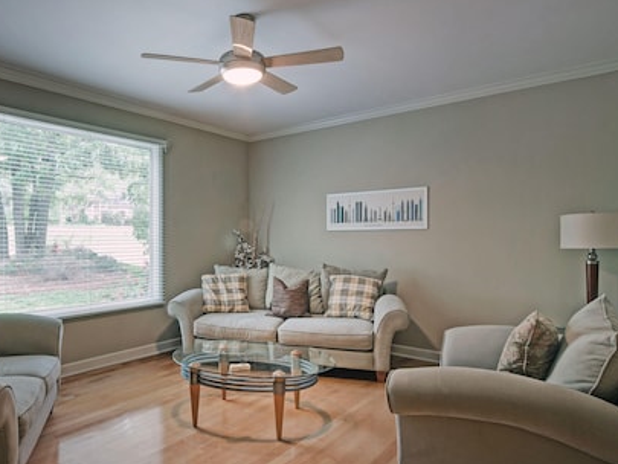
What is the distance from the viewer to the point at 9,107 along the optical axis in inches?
136

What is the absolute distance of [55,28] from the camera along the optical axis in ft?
9.21

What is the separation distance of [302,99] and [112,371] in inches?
126

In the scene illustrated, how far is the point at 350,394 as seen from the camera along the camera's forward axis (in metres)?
3.67

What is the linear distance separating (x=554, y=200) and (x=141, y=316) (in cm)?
401

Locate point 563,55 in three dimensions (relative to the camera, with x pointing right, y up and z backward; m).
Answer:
(1.91, 1.35, -3.78)

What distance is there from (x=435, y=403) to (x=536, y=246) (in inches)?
108

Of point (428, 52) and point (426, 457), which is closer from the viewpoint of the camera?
point (426, 457)

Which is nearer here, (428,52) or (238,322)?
(428,52)

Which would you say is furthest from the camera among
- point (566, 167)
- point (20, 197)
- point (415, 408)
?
point (566, 167)

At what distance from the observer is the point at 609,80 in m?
4.02

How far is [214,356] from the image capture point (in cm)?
323

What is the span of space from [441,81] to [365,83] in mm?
669

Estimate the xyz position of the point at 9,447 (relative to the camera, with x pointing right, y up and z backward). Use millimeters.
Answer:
(-1300, -939, -1812)

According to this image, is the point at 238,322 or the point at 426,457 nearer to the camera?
the point at 426,457

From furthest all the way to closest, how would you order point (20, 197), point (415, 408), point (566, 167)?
point (566, 167) > point (20, 197) > point (415, 408)

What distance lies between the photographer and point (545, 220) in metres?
4.28

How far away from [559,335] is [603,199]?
2123 mm

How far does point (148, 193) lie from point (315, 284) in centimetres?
203

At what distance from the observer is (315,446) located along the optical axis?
273 centimetres

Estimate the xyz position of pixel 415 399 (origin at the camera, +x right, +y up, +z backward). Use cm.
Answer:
(45, -73, -206)

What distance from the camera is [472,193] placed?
459cm

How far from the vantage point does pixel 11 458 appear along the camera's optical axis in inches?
71.8
